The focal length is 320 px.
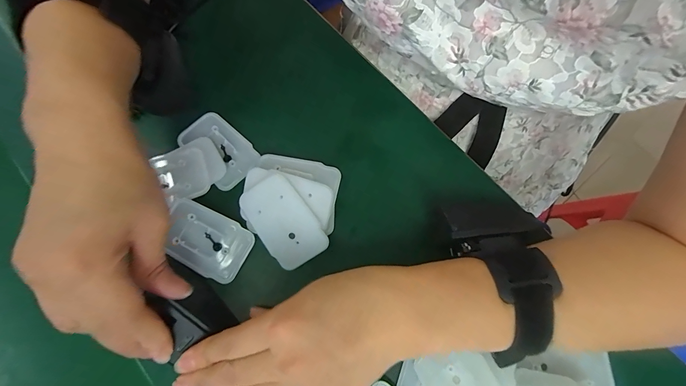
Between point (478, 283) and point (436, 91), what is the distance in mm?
192

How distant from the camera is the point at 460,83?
23.5cm

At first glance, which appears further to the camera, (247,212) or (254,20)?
(254,20)

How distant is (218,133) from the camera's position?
0.28 metres

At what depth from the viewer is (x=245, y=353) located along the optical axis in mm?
181

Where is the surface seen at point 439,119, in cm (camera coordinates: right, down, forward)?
(9.2, -7.0, 30.2)

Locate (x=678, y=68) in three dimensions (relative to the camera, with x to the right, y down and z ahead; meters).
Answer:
(0.150, -0.056, 0.142)

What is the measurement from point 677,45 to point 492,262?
0.13m

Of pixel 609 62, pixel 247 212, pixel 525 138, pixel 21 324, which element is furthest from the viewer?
pixel 21 324

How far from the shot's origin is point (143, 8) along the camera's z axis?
221 millimetres

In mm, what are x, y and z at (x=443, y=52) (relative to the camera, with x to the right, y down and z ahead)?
(70, -98, 222)

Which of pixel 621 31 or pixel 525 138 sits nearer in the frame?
pixel 621 31

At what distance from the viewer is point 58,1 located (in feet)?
0.57

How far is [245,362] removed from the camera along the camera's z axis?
182mm

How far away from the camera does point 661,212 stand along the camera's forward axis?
19.3 centimetres

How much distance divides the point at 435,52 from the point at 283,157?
0.14m

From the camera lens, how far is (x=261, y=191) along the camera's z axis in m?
0.24

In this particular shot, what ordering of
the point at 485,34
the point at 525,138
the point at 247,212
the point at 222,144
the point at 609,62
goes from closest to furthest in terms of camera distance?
the point at 609,62 < the point at 485,34 < the point at 247,212 < the point at 222,144 < the point at 525,138

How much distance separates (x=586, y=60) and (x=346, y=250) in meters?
0.19

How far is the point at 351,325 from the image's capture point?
175 millimetres

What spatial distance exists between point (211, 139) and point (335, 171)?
0.11 metres

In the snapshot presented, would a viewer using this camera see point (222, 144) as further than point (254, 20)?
No

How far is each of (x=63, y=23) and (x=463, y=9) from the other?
0.23 m
